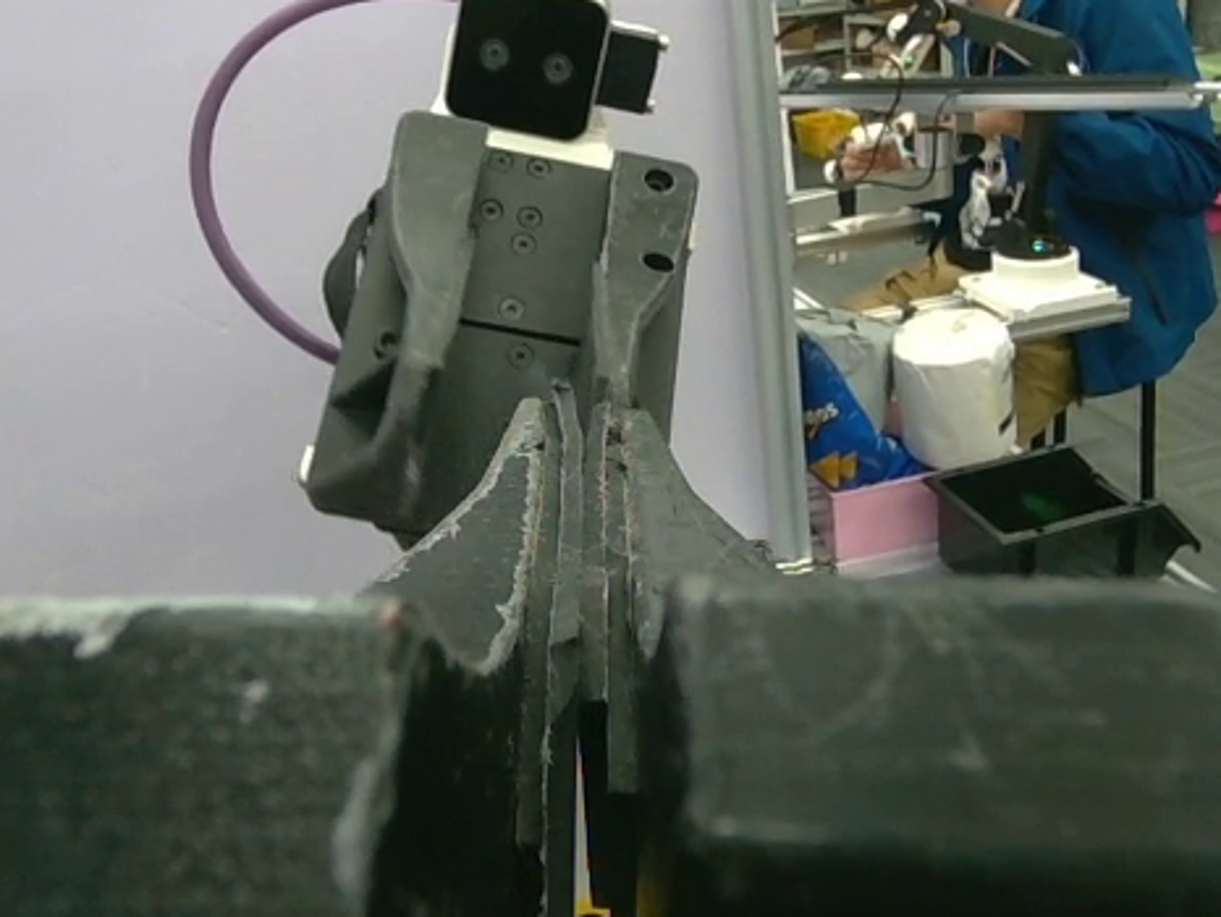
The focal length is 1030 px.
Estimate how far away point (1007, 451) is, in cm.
90.0
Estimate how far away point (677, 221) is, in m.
0.252
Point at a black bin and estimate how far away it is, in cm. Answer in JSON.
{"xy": [1054, 486], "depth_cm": 89.3}
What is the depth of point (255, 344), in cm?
77.1
